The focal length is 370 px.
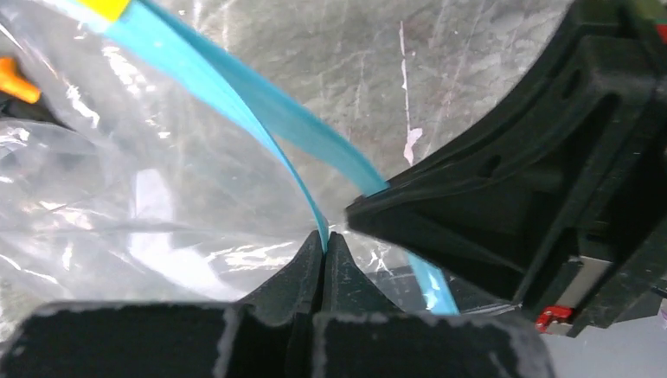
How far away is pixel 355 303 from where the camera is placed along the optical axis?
0.258 feet

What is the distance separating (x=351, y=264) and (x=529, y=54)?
0.280 m

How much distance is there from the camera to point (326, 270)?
0.333 feet

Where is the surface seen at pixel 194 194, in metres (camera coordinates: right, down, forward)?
(-0.115, 0.004, 0.313)

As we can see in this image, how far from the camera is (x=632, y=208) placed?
9.7 centimetres

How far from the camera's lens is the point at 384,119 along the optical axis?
30.7 cm

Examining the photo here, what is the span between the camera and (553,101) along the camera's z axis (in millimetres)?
97

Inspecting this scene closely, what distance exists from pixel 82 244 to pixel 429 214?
305mm

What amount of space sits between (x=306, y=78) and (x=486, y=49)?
0.477 feet

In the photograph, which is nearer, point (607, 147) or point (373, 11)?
point (607, 147)

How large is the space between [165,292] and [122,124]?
0.156m

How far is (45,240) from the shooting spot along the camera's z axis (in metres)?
0.314

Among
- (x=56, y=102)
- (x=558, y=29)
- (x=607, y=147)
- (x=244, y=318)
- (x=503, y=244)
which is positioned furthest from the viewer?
(x=56, y=102)

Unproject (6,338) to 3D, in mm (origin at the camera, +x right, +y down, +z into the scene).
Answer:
(-297, 136, 344)

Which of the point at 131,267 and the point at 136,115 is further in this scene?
the point at 131,267

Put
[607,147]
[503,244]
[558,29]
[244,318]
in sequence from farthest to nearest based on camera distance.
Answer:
1. [503,244]
2. [558,29]
3. [607,147]
4. [244,318]

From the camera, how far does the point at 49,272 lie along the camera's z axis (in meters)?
0.325

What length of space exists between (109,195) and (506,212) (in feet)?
0.982

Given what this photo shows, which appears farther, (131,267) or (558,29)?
(131,267)

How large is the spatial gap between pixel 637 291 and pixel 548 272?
2.3 cm

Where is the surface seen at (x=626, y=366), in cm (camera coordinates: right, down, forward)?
(36.9, 22.3, 44.9)

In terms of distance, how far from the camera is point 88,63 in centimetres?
27.0

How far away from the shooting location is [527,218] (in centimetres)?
12.9
